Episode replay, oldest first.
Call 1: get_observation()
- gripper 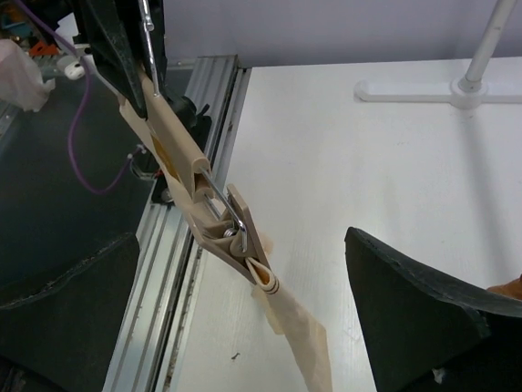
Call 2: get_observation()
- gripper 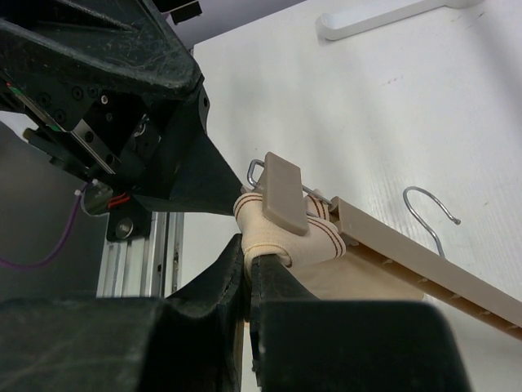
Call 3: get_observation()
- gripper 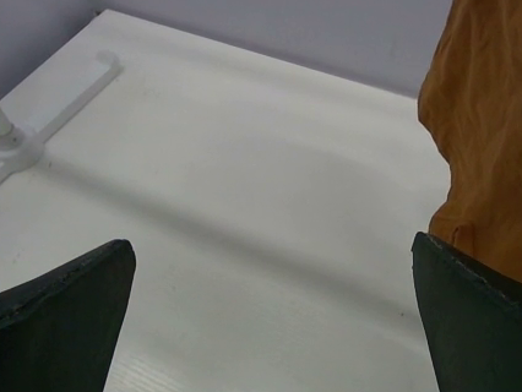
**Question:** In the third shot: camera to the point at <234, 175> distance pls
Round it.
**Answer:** roughly 57 cm

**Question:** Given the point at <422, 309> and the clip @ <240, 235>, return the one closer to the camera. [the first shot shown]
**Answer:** the point at <422, 309>

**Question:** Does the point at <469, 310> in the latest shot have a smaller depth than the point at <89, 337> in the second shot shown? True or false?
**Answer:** false

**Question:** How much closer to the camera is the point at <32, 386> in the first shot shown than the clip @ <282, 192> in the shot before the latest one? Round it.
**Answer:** 6 cm

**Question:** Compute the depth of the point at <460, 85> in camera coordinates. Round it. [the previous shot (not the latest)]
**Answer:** roughly 36 cm

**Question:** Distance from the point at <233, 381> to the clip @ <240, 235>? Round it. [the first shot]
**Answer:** roughly 36 cm

